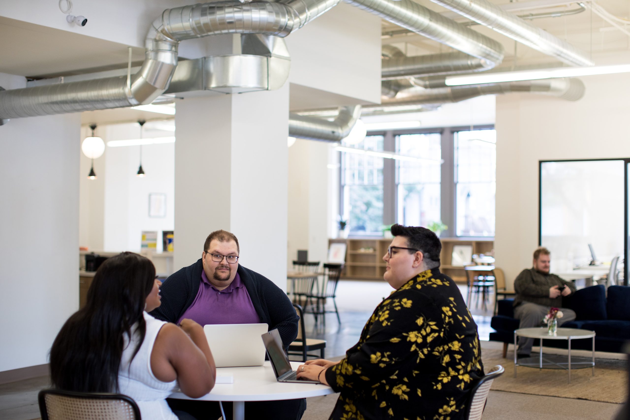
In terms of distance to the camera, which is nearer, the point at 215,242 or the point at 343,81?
the point at 215,242

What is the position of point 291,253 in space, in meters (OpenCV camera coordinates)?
(-0.45, 0.84, 12.23)

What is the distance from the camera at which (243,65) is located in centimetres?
521

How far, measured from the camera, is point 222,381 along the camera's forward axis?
273 cm

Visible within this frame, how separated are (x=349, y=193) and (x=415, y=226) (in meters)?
16.7

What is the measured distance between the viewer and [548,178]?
9.87 m

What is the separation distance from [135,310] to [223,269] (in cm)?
112

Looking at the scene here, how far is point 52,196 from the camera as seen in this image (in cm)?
669

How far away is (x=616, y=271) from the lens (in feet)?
30.2

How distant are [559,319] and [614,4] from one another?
473 centimetres

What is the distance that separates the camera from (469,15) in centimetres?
619

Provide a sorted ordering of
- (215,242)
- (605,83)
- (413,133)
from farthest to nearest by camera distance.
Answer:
(413,133)
(605,83)
(215,242)

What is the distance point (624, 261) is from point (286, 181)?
5.76 metres

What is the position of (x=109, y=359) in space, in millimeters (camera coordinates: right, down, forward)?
(-739, 537, 2250)

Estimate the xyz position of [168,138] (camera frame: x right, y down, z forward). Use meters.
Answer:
(-2.69, -1.31, 11.53)

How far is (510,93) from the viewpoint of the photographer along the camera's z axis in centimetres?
1019

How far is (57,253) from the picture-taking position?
6742 millimetres

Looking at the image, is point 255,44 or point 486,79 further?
point 486,79

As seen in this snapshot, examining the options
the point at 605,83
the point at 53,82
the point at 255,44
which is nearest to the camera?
the point at 255,44

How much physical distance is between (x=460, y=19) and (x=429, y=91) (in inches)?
52.8

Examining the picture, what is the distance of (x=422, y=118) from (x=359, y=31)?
9.80 metres

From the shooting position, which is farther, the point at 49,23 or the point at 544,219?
the point at 544,219

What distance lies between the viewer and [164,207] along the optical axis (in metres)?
14.6
